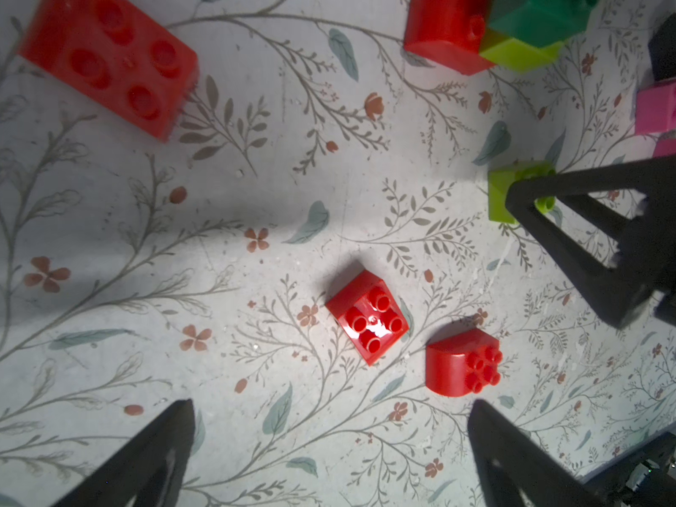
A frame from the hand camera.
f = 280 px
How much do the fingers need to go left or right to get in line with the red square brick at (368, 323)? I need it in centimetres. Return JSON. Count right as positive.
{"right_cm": 2.1}

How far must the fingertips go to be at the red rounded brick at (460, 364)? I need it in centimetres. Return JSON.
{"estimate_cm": 13.0}

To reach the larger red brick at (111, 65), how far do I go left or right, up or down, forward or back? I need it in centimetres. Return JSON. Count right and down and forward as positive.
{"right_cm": -7.0, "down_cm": -9.7, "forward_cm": 4.5}

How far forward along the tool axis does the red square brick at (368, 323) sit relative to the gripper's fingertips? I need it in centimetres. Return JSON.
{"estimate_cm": 5.4}

